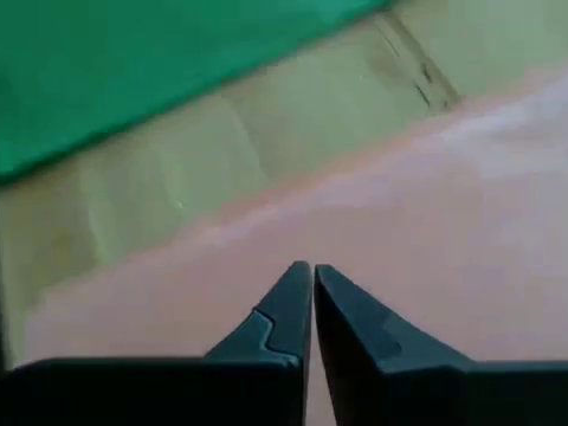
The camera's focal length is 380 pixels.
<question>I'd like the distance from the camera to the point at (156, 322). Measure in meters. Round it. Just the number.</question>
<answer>0.16</answer>
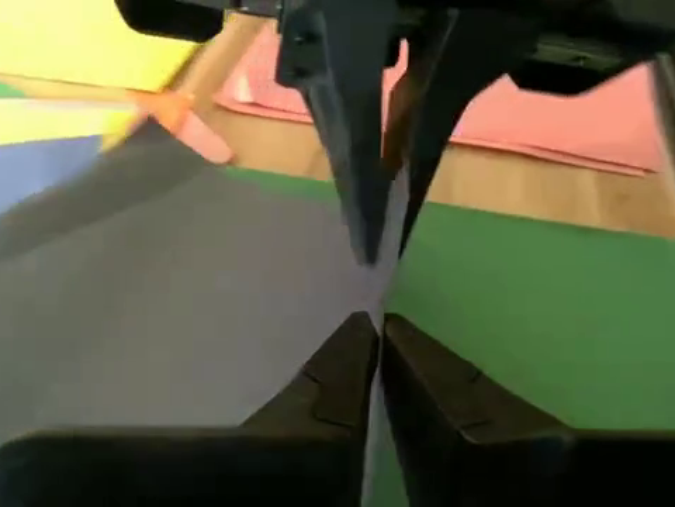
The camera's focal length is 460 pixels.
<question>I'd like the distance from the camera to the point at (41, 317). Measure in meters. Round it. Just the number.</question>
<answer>0.24</answer>
